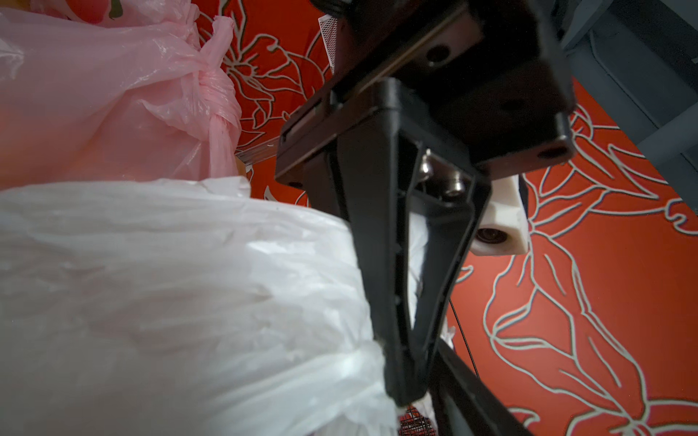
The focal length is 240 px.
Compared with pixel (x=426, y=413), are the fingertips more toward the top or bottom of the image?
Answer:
The fingertips are nearer the top of the image than pixel (x=426, y=413).
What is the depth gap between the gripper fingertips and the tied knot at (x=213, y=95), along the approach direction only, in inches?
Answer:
About 8.7 inches.
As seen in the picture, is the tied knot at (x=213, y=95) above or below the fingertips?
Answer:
In the picture, the tied knot at (x=213, y=95) is above the fingertips.
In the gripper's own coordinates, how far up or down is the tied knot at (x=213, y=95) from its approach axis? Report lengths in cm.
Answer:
Move the gripper 7.6 centimeters up.
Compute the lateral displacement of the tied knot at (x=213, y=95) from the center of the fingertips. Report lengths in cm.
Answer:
For the tied knot at (x=213, y=95): 13.9 centimeters left.
